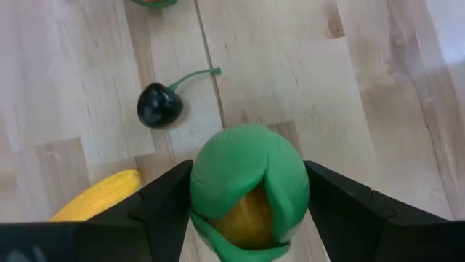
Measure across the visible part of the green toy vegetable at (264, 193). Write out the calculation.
Physical size ≈ 4.3 cm
Endpoints: (190, 193), (309, 193)
Size in pixels = 309 - 190 = 119 px
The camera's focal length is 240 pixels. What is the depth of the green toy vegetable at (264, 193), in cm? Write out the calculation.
Depth = focal length * physical size / size in pixels = 240 * 4.3 / 119 = 8.7 cm
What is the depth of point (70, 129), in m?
0.146
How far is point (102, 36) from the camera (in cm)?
14.7
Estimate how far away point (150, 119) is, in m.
0.128
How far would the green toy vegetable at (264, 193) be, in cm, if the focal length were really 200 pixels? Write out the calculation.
Depth = focal length * physical size / size in pixels = 200 * 4.3 / 119 = 7.2 cm
